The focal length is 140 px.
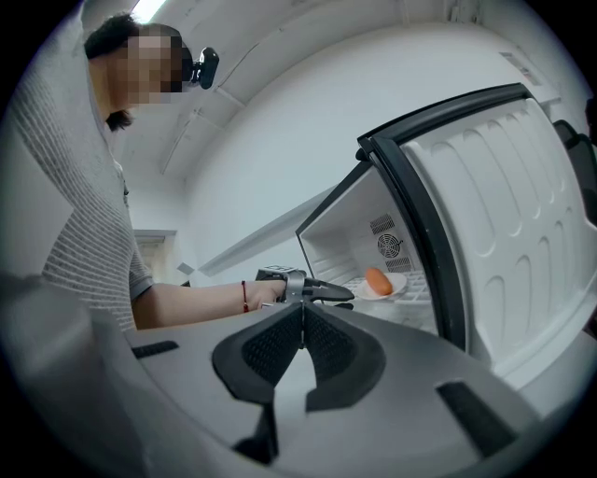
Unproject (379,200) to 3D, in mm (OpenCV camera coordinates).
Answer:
(214, -98, 354)

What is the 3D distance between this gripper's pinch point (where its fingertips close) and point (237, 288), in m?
0.154

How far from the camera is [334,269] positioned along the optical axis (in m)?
0.521

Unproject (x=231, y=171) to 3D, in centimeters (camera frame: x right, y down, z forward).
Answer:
(-73.0, -68.4, 133.0)

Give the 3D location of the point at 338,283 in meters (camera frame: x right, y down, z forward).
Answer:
(0.139, 0.178, 0.508)

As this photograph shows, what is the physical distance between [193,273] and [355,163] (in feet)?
7.816

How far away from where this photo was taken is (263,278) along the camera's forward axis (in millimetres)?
259

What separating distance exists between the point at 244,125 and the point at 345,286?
5.878ft

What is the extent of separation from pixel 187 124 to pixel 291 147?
1569 millimetres

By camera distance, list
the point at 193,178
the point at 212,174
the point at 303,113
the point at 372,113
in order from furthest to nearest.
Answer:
1. the point at 193,178
2. the point at 212,174
3. the point at 303,113
4. the point at 372,113

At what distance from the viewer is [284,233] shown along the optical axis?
45.43 inches

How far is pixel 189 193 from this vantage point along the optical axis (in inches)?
73.79

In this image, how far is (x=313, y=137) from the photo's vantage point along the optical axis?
2.983ft

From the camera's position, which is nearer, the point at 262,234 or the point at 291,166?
the point at 291,166

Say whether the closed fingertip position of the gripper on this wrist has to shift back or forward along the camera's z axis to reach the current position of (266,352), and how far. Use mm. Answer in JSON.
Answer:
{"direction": "back", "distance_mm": 39}

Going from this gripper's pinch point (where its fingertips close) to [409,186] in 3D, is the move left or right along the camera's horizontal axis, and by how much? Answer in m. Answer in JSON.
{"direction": "right", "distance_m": 0.125}

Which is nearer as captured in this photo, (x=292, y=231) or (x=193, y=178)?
(x=292, y=231)

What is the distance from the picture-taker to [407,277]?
31.1 centimetres

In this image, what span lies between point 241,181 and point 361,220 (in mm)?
1193

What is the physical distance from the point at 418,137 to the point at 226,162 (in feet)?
5.770

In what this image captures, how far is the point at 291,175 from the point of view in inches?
39.06

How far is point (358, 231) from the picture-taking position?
0.526 m

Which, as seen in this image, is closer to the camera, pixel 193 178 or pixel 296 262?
pixel 296 262

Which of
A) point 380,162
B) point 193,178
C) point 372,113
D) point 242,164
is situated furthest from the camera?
point 193,178

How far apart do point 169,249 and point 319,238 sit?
107.85 inches

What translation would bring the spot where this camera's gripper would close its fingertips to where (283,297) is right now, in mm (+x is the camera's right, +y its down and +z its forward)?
(-22, 47, 112)

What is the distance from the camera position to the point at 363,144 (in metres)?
0.155
